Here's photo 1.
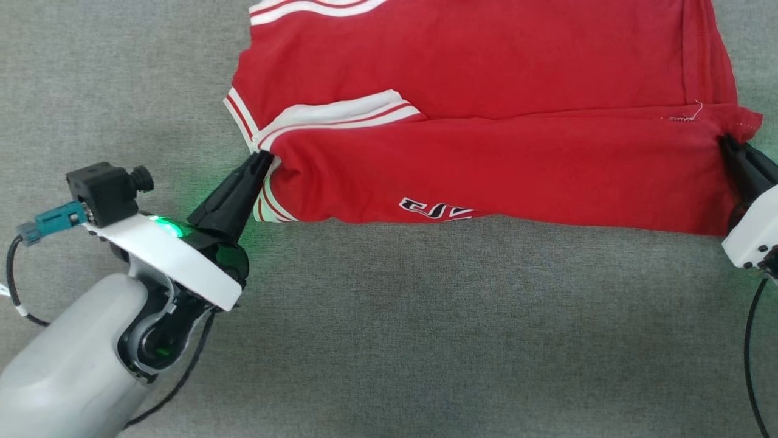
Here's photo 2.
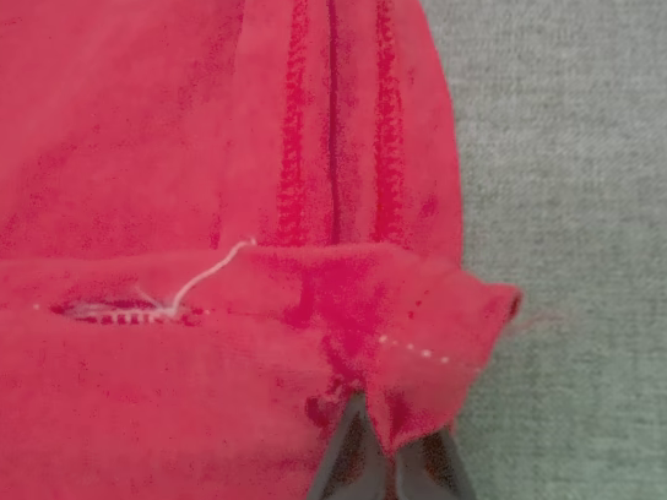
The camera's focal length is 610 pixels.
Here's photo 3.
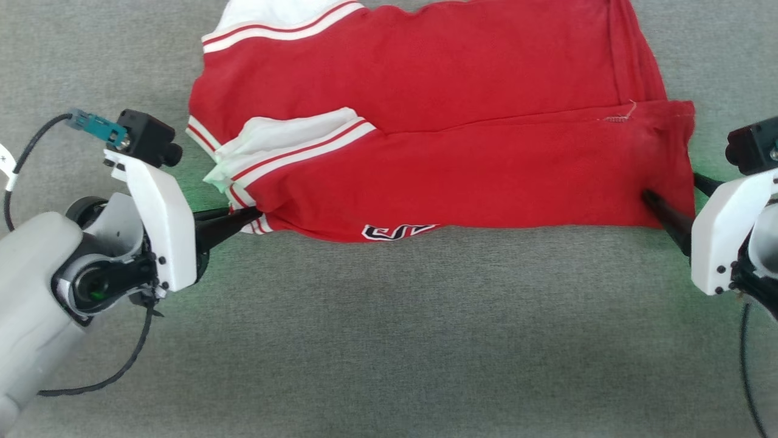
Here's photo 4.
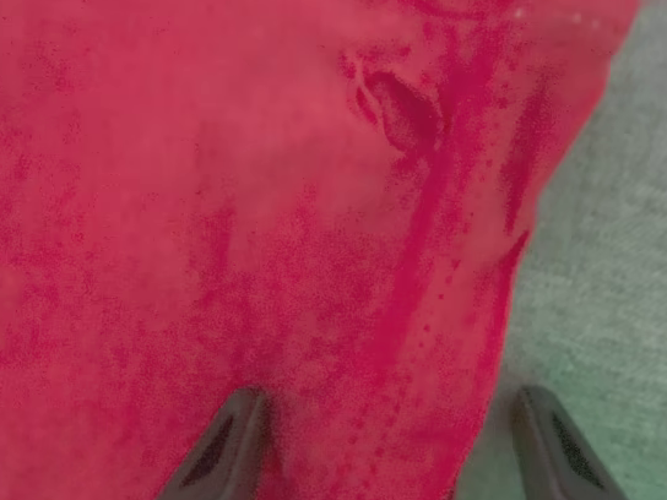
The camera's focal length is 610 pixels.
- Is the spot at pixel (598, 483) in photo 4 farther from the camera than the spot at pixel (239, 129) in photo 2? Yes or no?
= No.
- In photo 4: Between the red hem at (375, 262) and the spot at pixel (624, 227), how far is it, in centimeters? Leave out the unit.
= 4.3
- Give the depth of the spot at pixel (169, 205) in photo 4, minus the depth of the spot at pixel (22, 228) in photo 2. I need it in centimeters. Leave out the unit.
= -2.5
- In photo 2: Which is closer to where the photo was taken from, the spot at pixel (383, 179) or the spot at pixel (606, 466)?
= spot at pixel (606, 466)
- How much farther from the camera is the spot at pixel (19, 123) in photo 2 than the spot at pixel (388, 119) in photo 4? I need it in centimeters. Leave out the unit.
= 4.3
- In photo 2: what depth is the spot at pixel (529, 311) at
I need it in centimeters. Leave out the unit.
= 10.5
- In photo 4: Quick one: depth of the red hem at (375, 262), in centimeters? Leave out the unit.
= 9.8
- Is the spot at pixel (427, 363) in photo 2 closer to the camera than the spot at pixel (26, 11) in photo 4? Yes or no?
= Yes.
